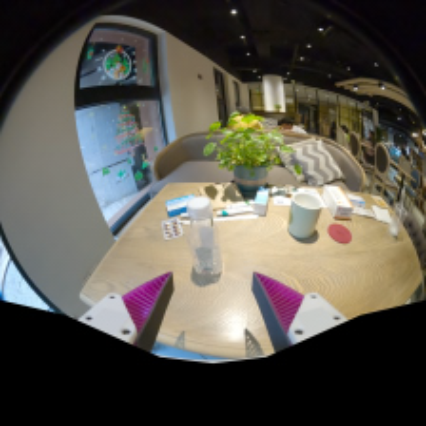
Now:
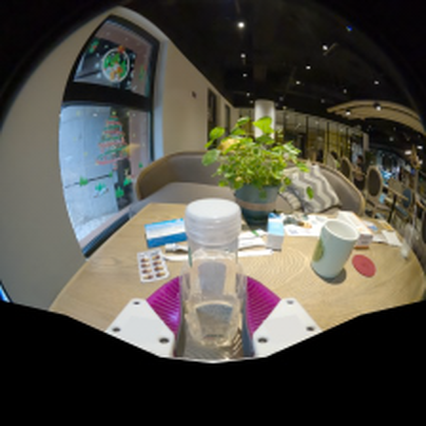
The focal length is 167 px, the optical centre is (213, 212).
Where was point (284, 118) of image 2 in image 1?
[294, 91]
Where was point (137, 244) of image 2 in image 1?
[161, 215]
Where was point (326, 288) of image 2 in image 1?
[295, 245]
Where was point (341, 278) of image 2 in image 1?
[312, 240]
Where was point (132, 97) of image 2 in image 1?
[139, 90]
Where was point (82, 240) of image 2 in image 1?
[109, 220]
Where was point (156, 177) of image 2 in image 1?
[172, 159]
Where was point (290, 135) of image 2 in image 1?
[303, 107]
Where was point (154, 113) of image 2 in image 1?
[163, 100]
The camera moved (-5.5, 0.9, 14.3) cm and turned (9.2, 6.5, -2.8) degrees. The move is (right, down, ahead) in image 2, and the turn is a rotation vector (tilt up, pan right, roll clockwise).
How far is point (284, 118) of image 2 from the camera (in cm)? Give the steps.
Match in image 1: (294, 91)
Lens distortion: too large to triangulate
Depth by eye ≈ 485.6 cm
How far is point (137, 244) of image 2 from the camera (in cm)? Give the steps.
Match in image 1: (161, 215)
Lens distortion: too large to triangulate
Depth by eye ≈ 36.9 cm
